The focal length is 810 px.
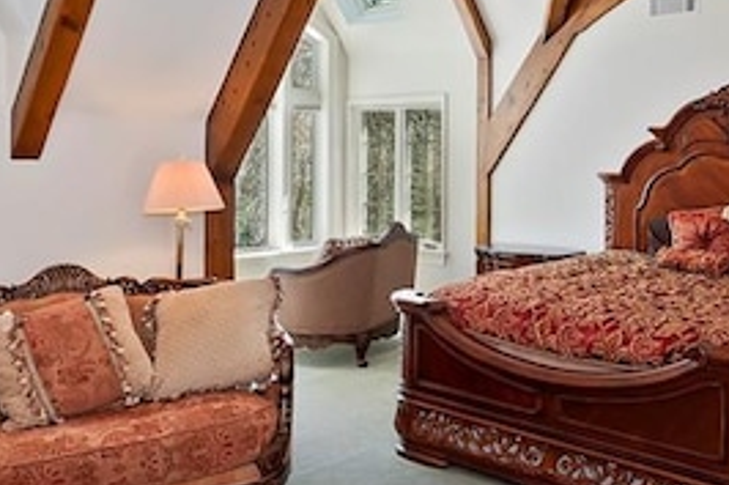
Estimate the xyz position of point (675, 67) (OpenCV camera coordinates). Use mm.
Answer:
(2322, -1302, 5676)

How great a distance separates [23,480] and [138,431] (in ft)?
1.29

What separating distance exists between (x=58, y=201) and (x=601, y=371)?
2.92m

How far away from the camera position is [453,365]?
4057mm

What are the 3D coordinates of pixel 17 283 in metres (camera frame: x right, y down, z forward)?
(-1.69, 0.18, 4.37)

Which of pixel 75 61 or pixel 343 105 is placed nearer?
pixel 75 61

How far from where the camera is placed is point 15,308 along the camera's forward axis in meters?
3.80

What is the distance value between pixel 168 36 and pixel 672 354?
2.99m

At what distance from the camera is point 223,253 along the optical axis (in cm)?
522

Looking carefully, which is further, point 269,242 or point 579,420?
point 269,242

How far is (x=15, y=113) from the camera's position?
4.26 metres

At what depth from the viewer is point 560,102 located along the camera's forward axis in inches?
253

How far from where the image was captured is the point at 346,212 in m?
8.24

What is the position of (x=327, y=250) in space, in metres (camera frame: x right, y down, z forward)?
(-0.24, 0.04, 6.02)

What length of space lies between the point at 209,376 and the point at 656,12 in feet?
13.8

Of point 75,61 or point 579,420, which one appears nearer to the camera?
point 579,420

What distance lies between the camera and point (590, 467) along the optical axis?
3465 millimetres

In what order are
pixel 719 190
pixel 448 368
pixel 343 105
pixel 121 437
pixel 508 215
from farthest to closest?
pixel 343 105, pixel 508 215, pixel 719 190, pixel 448 368, pixel 121 437

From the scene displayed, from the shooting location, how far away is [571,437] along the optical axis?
3.54 m

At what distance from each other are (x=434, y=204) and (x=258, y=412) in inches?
176

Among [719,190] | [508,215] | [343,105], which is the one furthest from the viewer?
[343,105]

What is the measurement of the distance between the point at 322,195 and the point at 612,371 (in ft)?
16.9

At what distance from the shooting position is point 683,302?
3.77m
